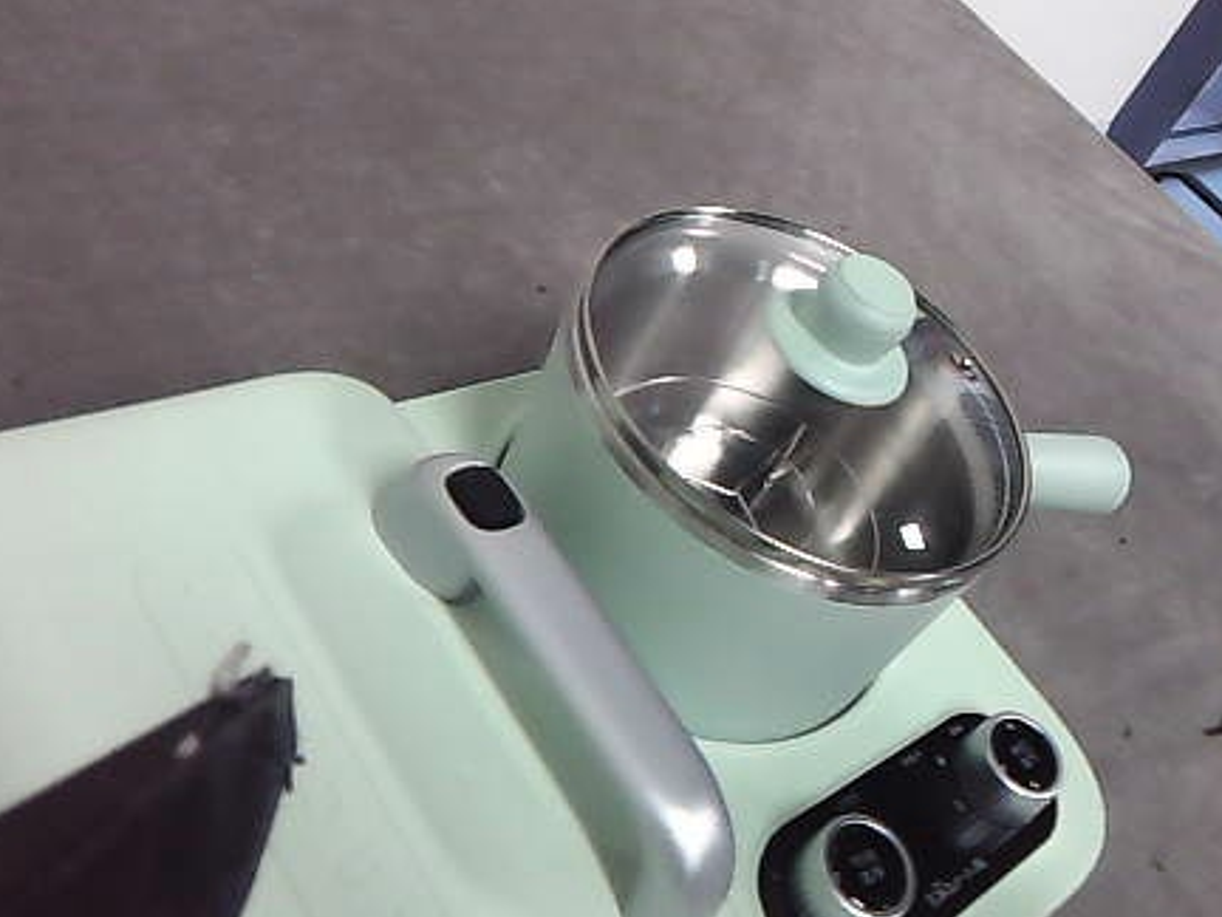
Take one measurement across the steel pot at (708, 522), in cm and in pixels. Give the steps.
Real size ≈ 15.6 cm
Edge pixels: (635, 227), (927, 620)
Apparent size = sqrt((927 - 635)^2 + (620 - 227)^2) = 490 px
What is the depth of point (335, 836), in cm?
30.0
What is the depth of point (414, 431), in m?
0.398
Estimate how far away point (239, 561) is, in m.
0.340
